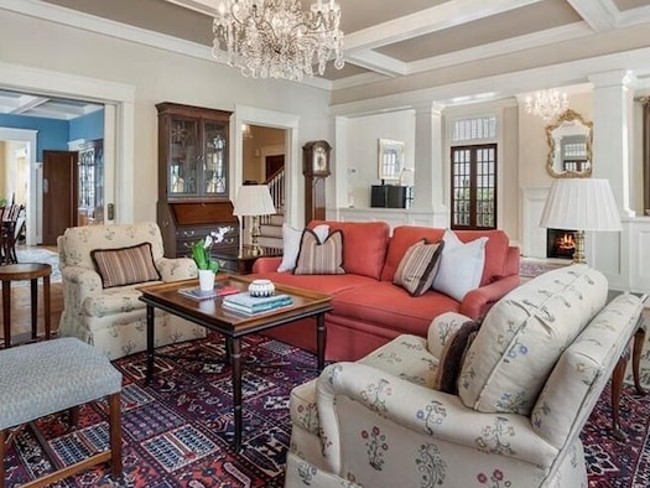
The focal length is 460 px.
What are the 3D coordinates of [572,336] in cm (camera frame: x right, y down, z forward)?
(70, 26, 128)

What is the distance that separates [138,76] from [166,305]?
3.33 m

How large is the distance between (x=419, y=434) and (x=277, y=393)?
1.54 meters

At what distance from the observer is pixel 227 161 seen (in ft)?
18.1

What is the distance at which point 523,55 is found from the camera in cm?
514

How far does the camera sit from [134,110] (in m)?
4.94

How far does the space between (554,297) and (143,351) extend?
3.07m

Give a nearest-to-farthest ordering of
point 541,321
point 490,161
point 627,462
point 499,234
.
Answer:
1. point 541,321
2. point 627,462
3. point 499,234
4. point 490,161

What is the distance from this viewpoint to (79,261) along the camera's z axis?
12.1 feet

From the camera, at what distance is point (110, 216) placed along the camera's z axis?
503 centimetres

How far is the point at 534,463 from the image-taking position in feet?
3.73

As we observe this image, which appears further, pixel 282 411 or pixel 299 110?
pixel 299 110

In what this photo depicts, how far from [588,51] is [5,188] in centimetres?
1311

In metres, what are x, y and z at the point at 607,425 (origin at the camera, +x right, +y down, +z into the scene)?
(1.46, 0.94, 2.32)

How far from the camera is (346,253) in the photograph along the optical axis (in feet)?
13.1

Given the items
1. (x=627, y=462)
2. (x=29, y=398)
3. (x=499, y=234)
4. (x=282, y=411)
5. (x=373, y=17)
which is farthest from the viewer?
(x=373, y=17)

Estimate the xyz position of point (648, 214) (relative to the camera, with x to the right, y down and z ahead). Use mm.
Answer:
(4671, -420, 6514)

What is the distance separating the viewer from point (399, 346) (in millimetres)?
2227

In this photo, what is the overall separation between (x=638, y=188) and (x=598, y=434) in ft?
20.8

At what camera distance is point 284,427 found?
2.31m

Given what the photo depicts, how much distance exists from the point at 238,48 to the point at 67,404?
8.31ft

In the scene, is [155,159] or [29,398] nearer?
[29,398]

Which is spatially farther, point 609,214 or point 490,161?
point 490,161
